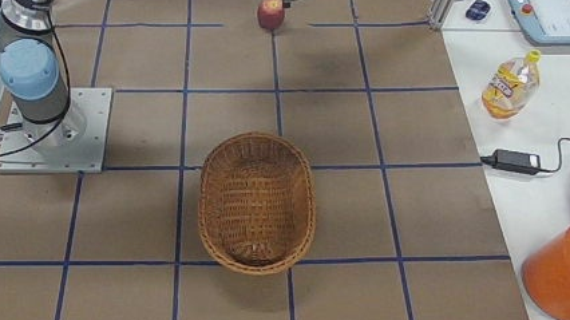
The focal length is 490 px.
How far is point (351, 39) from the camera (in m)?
1.387
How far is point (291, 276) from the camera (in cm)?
104.7
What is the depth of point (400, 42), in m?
1.379
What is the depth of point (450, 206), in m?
1.120
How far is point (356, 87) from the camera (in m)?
1.303
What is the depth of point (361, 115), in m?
1.257
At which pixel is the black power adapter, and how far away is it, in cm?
(522, 162), 125.4 cm
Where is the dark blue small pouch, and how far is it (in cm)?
(477, 12), 151.7 cm
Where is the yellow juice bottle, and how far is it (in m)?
(515, 81), 1.248 m
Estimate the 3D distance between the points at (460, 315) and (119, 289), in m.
0.701
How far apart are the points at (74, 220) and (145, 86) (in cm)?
41.3
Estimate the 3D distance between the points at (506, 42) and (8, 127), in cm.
143.4
